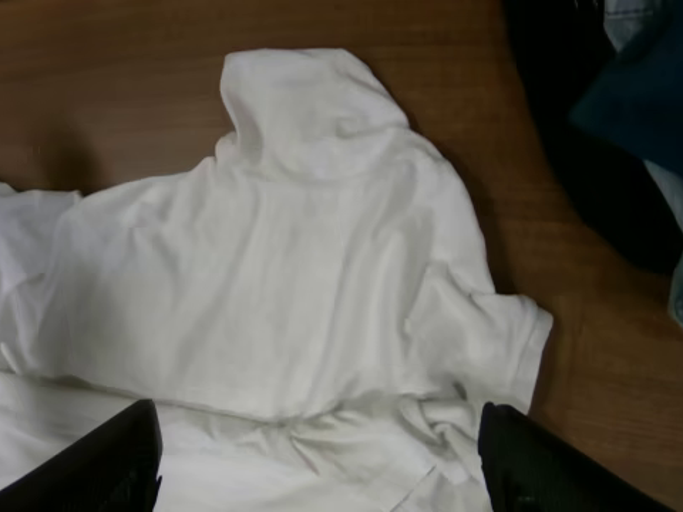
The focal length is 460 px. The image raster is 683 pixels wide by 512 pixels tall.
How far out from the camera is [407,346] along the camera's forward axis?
1.072ft

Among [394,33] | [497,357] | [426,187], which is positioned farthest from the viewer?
[394,33]

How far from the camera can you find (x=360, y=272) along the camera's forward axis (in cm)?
35.3

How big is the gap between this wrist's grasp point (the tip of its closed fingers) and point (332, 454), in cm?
24.9

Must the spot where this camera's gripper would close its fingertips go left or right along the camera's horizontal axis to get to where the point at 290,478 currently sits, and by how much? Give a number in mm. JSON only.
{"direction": "left", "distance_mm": 33}

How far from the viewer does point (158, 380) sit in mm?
395

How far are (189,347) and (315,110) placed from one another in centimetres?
22.5

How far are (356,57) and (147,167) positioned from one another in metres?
0.216

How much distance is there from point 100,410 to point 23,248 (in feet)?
0.627

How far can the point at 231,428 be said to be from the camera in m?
0.366

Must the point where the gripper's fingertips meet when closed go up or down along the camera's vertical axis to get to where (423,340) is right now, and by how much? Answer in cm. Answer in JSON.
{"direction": "down", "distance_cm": 2.5}

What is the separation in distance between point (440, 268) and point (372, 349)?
0.077 metres

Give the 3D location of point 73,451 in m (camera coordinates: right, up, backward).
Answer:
(-0.041, -0.030, -0.068)

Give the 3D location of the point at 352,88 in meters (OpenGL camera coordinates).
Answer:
(0.009, 0.133, -0.366)

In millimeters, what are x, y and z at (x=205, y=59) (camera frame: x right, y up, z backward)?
(-125, 182, -421)

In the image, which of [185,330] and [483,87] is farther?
[185,330]

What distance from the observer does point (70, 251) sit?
44.3 centimetres

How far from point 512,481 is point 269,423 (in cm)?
30.4

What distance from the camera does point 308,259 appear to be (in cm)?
36.7

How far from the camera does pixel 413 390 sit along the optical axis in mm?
312

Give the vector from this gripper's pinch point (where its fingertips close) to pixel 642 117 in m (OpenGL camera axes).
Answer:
(0.147, 0.101, -0.127)

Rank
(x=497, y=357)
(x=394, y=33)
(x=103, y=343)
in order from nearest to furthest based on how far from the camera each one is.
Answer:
(x=497, y=357), (x=394, y=33), (x=103, y=343)

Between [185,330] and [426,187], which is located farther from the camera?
[185,330]

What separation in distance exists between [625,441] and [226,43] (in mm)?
437

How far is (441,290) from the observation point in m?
0.315

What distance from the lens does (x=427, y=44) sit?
35.9 centimetres

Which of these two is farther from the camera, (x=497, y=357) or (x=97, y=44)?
(x=97, y=44)
